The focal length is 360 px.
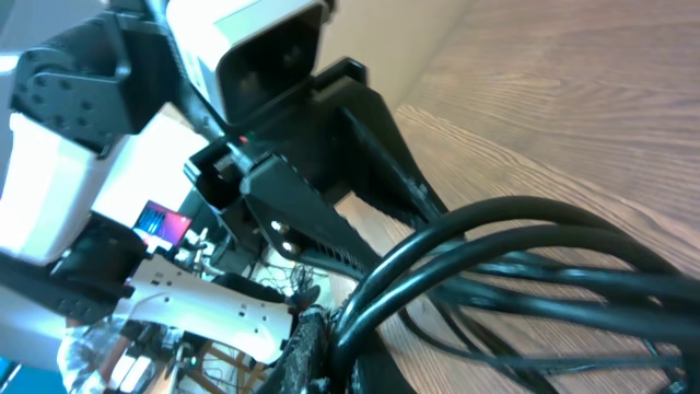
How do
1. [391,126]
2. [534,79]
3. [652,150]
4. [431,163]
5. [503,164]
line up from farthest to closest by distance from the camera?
[431,163]
[534,79]
[503,164]
[652,150]
[391,126]

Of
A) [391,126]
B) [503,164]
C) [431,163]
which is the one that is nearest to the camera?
[391,126]

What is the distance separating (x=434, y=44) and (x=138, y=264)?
859mm

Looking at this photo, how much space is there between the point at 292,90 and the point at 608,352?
0.349 meters

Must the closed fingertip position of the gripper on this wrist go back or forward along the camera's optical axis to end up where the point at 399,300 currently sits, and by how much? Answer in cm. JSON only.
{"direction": "back", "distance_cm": 1.7}

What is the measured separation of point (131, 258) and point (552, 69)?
63.5 cm

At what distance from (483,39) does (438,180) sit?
14.14 inches

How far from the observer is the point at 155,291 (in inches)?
15.33

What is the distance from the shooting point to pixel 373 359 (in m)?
0.066

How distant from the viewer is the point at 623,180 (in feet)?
1.222

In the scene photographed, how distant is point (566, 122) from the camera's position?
0.473 meters

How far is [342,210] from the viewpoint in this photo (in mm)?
917

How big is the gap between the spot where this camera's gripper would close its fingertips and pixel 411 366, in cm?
44.3

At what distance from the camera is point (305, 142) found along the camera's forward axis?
6.28 inches

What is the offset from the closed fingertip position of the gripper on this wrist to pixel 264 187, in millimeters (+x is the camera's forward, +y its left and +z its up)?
(44, 32, 38)

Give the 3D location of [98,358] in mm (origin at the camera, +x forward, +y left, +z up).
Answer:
(1743, 1229, -808)

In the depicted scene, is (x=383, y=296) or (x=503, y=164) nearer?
(x=383, y=296)

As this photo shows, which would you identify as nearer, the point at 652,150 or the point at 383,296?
the point at 383,296

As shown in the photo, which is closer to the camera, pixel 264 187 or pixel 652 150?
pixel 264 187

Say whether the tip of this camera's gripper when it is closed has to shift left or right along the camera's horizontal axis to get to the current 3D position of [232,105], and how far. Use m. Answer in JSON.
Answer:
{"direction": "left", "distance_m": 0.040}

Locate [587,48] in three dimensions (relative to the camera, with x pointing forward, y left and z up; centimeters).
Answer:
(50.9, -34.8, 21.1)

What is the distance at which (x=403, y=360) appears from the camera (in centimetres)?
49.9

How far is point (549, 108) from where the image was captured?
510 mm

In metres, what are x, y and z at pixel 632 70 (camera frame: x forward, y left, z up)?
(0.430, -0.348, 0.152)

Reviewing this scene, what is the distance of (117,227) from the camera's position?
396 millimetres

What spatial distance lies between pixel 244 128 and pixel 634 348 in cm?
35.7

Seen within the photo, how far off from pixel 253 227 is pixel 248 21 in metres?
0.105
